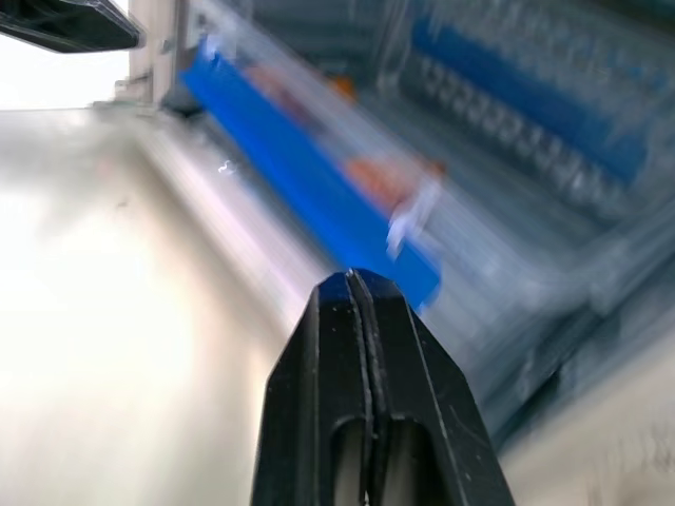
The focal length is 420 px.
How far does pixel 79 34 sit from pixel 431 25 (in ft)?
0.920

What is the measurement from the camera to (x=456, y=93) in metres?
0.366

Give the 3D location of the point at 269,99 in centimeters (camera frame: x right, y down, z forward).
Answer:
(-2.9, -7.2, 19.7)

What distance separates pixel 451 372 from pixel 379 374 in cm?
1.2

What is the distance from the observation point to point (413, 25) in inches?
14.08

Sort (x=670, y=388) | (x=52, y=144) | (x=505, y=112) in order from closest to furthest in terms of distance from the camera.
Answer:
(x=670, y=388) < (x=52, y=144) < (x=505, y=112)

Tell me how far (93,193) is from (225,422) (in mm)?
154

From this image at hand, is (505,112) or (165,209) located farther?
(505,112)

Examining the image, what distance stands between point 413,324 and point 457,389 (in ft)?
0.043

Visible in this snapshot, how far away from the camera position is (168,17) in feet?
0.713

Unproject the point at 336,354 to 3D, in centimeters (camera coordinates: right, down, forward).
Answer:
(0.1, 1.6, 6.3)

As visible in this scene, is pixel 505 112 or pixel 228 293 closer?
pixel 228 293

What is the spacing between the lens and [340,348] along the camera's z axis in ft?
0.210

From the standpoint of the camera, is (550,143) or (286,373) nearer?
(286,373)

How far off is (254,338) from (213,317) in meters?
0.022

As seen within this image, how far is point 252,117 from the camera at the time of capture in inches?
7.80

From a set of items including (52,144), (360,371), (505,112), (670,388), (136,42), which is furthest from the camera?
(505,112)

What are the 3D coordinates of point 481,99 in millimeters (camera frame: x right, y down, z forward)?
(129, -131, 356)

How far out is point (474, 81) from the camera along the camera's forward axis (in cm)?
35.4

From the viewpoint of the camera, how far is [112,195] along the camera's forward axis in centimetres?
23.3

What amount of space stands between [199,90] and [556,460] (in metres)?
0.225

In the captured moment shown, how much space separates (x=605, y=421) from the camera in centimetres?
10.4

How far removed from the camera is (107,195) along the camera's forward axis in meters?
0.232
